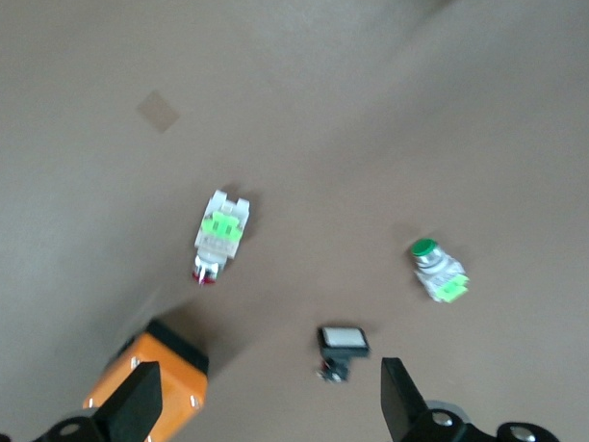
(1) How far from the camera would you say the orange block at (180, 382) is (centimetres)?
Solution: 32
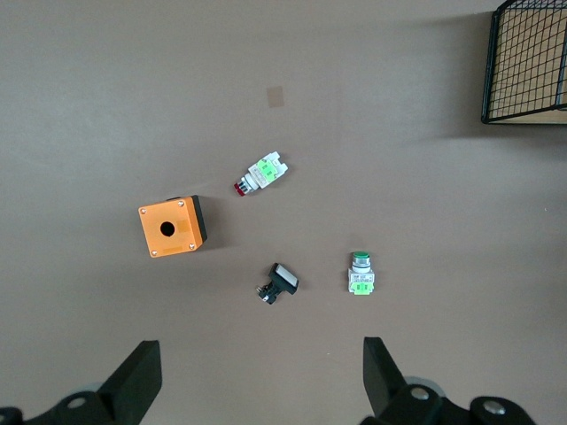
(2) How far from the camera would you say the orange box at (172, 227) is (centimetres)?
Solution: 50
